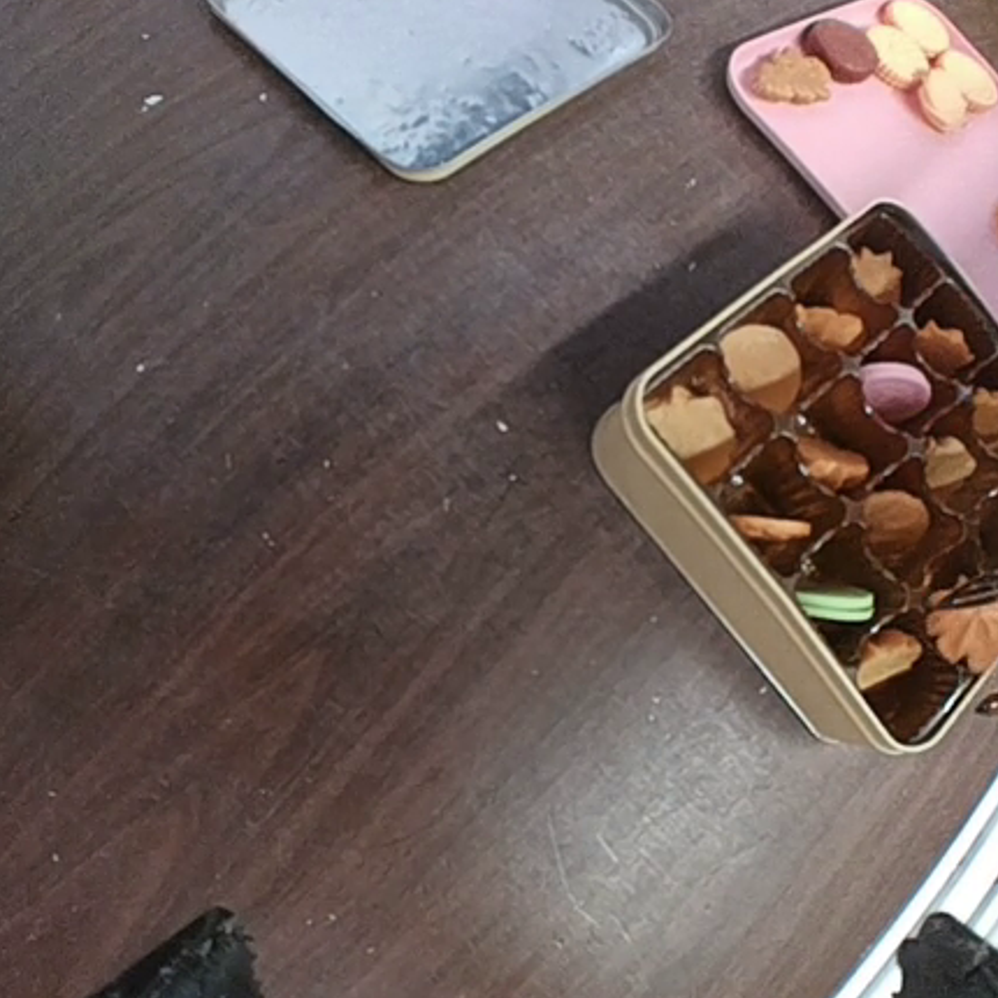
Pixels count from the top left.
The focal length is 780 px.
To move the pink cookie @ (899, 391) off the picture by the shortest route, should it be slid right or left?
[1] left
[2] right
[2] right
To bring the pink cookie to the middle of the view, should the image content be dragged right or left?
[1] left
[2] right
[1] left
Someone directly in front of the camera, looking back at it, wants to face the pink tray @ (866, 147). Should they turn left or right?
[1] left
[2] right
[1] left
